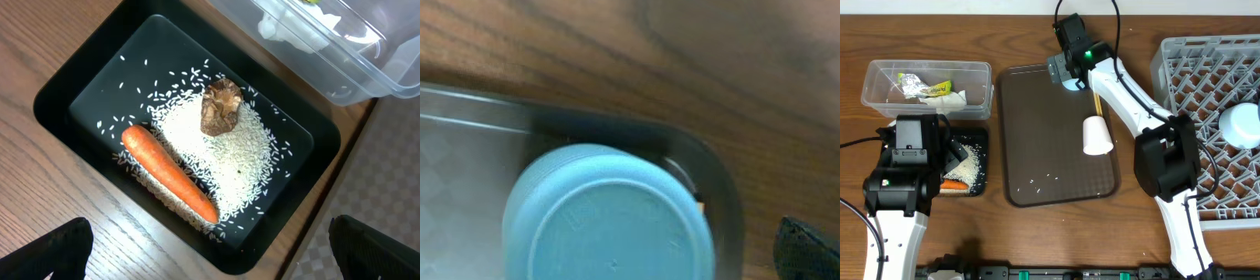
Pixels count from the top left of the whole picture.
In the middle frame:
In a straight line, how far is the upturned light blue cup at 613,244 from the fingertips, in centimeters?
0.6 centimeters.
